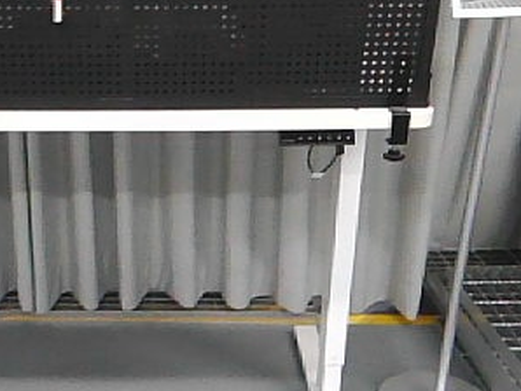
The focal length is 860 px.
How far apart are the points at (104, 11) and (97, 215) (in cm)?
97.3
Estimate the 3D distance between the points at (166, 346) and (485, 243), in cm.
103.2
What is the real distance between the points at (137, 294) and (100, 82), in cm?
104.1
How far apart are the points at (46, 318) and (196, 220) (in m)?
0.509
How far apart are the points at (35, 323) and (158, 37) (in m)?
1.208
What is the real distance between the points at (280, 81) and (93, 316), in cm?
116.2
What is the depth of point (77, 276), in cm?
243.6
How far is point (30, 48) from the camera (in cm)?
142.8
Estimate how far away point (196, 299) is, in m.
2.421
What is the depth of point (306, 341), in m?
2.302
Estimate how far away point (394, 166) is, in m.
2.314
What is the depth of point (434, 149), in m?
2.209
